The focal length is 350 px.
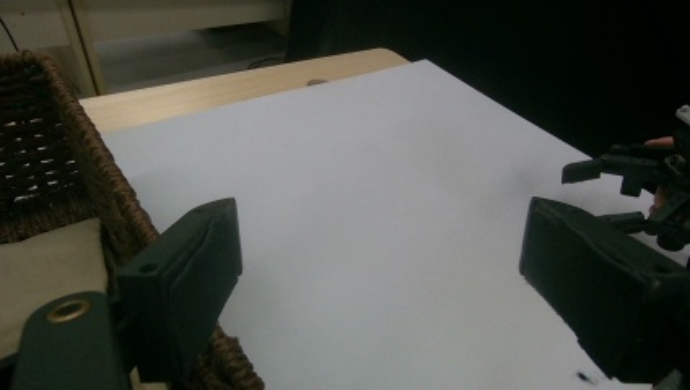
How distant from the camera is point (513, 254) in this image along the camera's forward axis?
1.205 ft

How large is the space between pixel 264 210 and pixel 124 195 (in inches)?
6.48

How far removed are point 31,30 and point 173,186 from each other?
4.041 feet

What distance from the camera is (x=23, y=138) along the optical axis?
0.246m

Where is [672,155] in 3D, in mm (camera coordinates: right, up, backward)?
(349, 43, -374)

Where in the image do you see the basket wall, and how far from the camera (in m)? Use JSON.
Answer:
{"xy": [51, 137], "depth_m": 0.257}

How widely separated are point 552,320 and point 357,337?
18.6 centimetres

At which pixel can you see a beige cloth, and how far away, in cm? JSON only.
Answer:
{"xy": [44, 270], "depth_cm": 20.0}

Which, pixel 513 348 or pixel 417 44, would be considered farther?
pixel 417 44

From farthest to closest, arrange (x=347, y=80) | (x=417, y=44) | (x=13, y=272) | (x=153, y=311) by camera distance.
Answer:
(x=417, y=44) > (x=347, y=80) > (x=13, y=272) > (x=153, y=311)

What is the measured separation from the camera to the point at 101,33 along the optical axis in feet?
4.152

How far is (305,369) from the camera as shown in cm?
24.2

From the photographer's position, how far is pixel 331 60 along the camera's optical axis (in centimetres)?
63.6

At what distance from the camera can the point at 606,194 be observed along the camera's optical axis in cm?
49.1

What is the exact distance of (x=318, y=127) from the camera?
44.8 centimetres

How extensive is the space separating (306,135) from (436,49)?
900mm

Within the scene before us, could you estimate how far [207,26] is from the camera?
5.006ft

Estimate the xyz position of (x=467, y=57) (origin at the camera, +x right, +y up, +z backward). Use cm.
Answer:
(36.9, 41.6, -106.2)

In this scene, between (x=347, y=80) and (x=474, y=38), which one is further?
(x=474, y=38)
